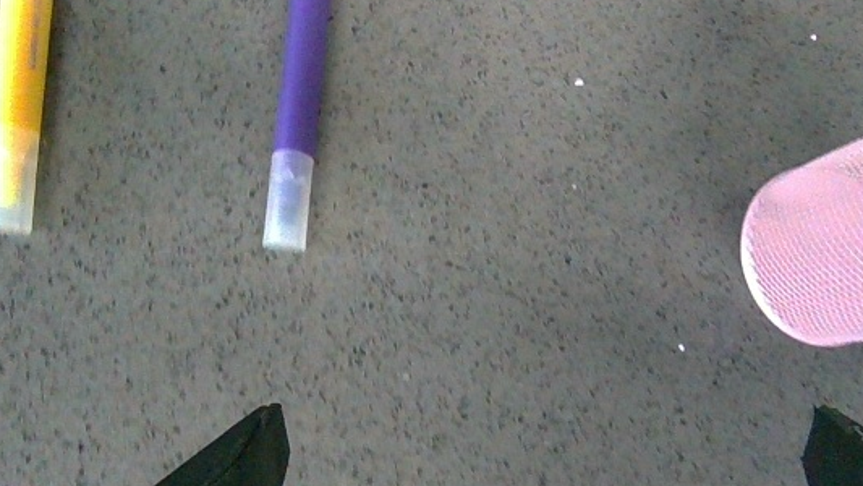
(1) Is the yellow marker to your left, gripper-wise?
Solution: Yes.
